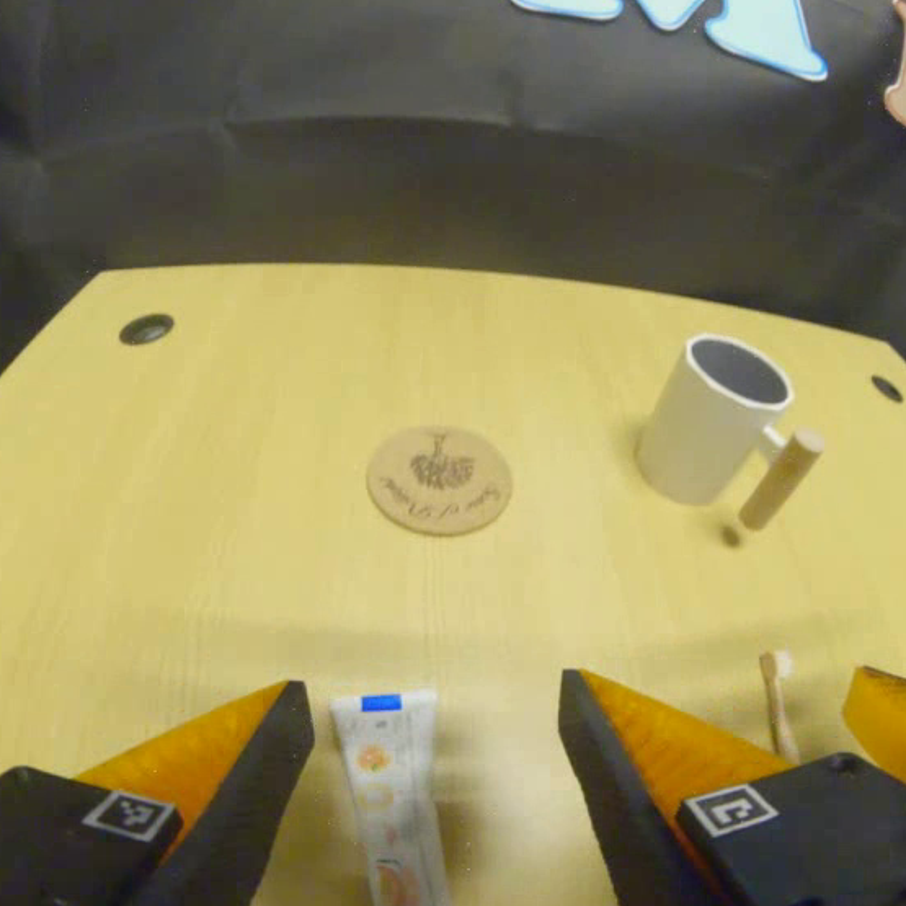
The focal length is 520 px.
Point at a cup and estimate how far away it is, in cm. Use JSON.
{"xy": [727, 394], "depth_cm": 27.6}
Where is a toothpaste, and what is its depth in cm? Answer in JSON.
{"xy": [379, 720], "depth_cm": 21.7}
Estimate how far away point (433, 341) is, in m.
0.490
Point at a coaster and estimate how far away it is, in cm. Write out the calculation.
Position in the image: (438, 467)
Opposite edges: (368, 480), (510, 480)
Apparent span = 510 - 368 = 142 px
Actual span ≈ 9.7 cm
Depth = focal length × actual span / apparent span = 520 × 9.7 / 142 = 35.5 cm
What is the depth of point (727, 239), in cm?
55.4
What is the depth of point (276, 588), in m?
0.281
